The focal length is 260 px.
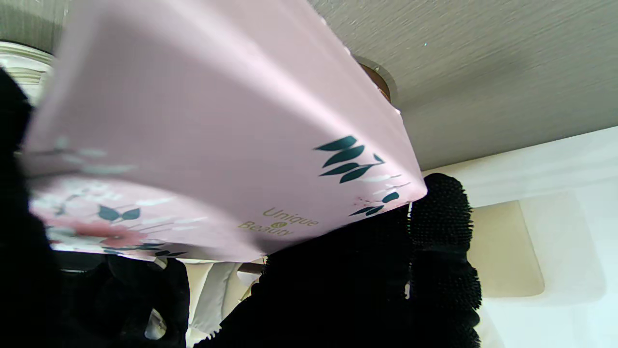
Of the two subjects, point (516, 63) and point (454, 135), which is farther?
point (454, 135)

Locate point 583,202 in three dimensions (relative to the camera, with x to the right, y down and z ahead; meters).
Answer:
(0.323, 0.020, 0.298)

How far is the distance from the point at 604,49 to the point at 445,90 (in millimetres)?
107

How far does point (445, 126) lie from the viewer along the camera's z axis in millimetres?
312

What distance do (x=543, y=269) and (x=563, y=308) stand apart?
41mm

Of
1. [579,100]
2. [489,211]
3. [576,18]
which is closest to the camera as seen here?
[576,18]

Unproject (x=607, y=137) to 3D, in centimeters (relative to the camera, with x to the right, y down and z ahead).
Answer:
(35.2, -5.5, 29.7)

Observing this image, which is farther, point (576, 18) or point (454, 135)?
point (454, 135)

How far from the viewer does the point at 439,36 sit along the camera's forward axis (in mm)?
188

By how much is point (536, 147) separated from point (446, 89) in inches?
8.07

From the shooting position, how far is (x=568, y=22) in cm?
17.2

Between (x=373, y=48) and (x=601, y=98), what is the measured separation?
0.237 meters

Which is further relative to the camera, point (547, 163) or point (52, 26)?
point (547, 163)

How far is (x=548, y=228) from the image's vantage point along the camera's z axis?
31.0 cm

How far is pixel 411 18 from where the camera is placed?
175 millimetres

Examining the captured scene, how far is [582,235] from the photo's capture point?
28.9cm

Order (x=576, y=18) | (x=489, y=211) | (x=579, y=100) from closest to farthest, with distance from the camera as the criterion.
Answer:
(x=576, y=18) < (x=579, y=100) < (x=489, y=211)

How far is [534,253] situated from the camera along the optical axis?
309mm

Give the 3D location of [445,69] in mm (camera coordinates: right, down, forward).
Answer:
(120, -96, 220)

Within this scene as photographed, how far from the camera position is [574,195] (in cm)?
30.5

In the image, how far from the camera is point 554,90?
0.240 m

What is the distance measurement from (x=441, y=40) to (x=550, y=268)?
0.287m

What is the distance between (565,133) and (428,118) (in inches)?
6.95
